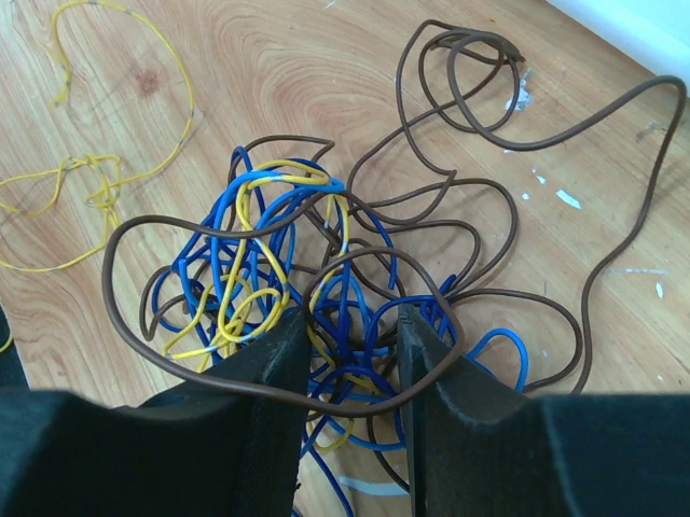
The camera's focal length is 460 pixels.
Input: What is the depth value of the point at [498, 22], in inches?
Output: 6.8 in
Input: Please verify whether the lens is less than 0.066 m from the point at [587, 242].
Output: No
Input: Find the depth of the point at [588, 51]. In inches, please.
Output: 6.1 in
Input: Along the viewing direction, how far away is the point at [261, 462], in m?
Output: 0.078 m
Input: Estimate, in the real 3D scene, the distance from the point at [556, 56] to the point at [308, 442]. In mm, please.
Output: 157 mm
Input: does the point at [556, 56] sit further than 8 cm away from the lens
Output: Yes
